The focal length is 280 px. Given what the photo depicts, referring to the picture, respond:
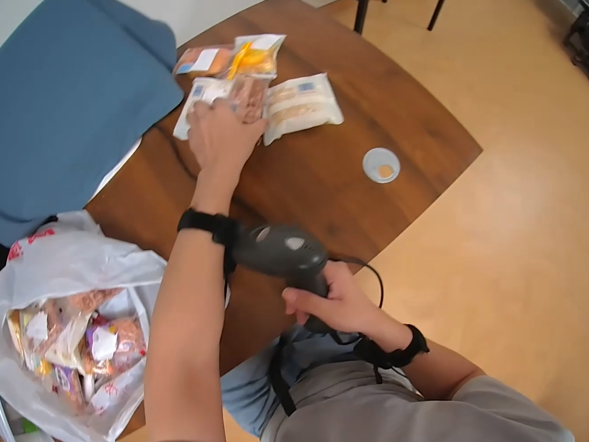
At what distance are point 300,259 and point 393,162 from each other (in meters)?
0.24

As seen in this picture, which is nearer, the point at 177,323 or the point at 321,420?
the point at 177,323

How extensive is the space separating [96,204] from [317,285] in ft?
1.41

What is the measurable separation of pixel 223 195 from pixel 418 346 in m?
0.33

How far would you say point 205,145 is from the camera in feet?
1.12

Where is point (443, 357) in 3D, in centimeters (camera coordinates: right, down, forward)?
(21.3, 19.0, 31.1)

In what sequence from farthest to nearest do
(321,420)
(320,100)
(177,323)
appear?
1. (320,100)
2. (321,420)
3. (177,323)

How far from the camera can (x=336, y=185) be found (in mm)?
416

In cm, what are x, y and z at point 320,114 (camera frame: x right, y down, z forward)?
(3.9, -16.3, 39.8)

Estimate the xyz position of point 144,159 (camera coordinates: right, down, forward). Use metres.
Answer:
(-0.271, -0.115, 0.434)

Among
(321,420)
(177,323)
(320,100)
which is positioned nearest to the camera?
(177,323)

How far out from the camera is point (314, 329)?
0.36m

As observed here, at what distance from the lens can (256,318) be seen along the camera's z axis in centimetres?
38.7

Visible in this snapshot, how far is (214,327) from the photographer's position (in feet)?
0.88

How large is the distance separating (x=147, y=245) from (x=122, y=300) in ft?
0.34

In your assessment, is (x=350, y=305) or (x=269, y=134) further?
(x=269, y=134)

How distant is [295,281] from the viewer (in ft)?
1.01

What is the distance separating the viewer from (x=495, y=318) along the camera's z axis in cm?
105.3

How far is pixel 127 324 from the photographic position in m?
0.35

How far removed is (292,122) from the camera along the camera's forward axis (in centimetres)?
40.4

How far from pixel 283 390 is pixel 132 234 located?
35.5 cm

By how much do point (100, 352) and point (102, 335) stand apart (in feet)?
0.10

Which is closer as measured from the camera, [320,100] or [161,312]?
[161,312]
